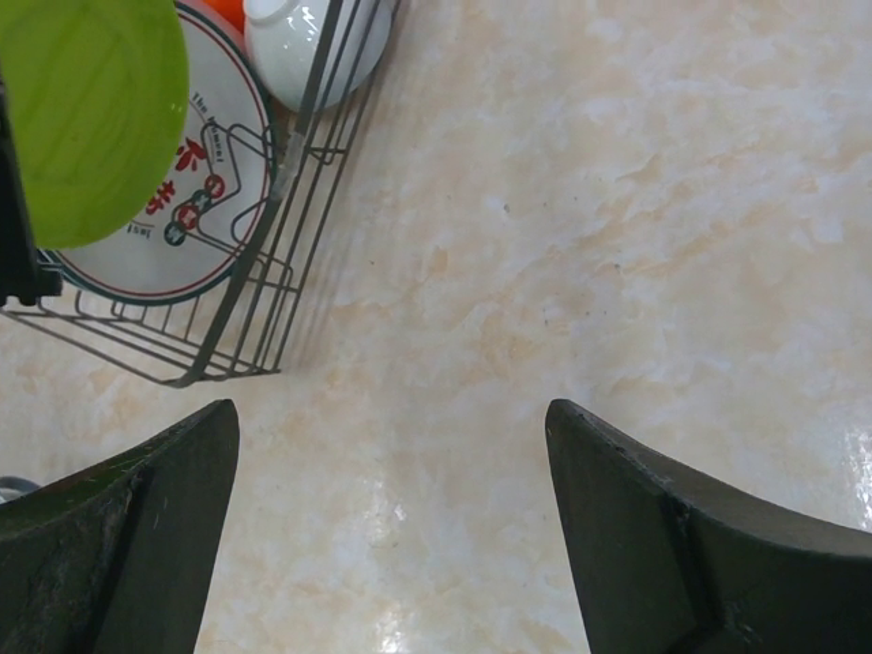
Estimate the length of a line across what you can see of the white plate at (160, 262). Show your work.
Physical span: about 19.5 cm
Edge pixels: (121, 302), (244, 60)
Apparent span = sqrt((244 - 121)^2 + (302 - 60)^2) = 271 px
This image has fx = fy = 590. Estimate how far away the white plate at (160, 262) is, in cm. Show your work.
Distance from the camera = focal length * physical span / apparent span = 590 * 19.5 / 271 = 42.5 cm
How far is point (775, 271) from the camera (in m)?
0.31
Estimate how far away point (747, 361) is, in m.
0.31
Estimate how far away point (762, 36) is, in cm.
33.8
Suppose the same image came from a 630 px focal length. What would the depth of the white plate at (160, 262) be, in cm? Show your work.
Distance from the camera = focal length * physical span / apparent span = 630 * 19.5 / 271 = 45.3 cm
